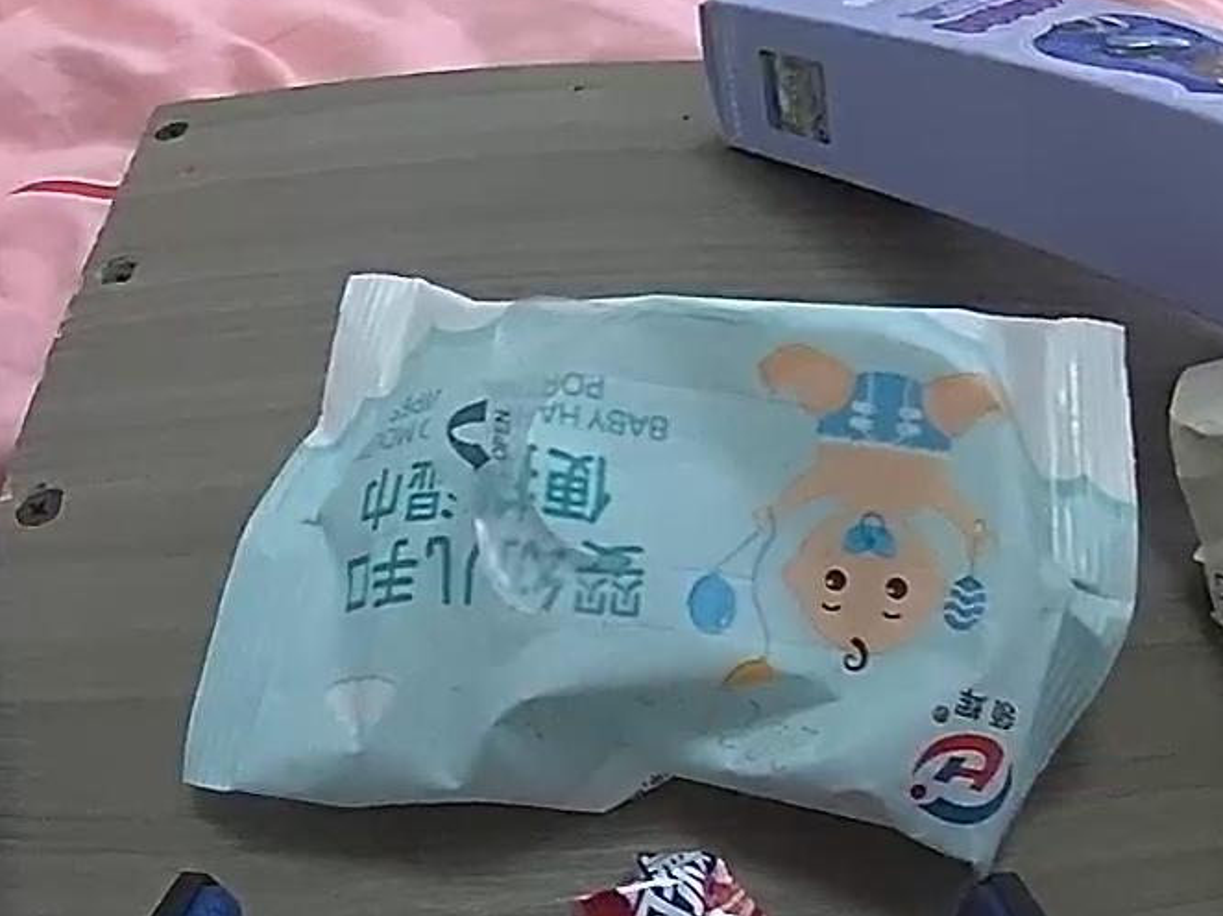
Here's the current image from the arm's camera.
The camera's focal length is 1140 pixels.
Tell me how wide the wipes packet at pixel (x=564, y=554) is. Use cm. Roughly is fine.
about 5 centimeters
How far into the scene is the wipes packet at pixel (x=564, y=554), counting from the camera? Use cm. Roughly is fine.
about 12 centimeters
